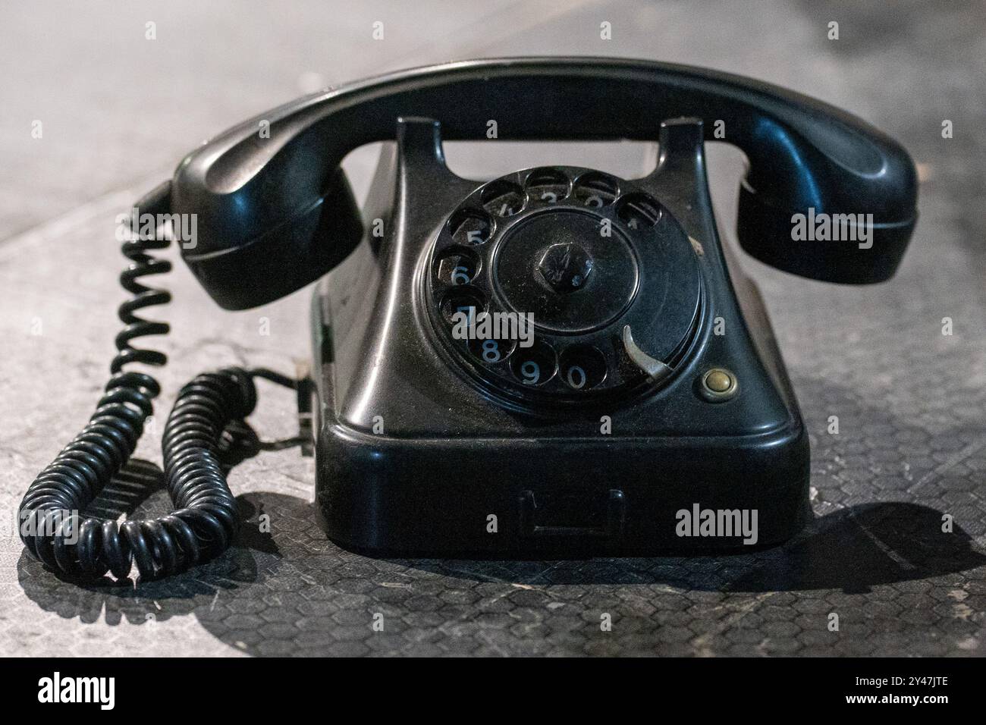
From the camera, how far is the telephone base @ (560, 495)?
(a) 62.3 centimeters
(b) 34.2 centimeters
a
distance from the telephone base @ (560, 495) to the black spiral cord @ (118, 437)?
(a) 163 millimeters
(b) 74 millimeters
a
